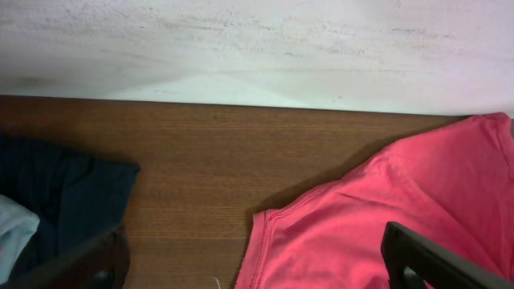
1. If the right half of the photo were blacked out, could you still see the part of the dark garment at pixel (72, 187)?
yes
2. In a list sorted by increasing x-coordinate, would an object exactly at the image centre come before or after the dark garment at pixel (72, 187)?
after
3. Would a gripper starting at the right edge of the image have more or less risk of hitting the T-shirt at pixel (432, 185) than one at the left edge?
more
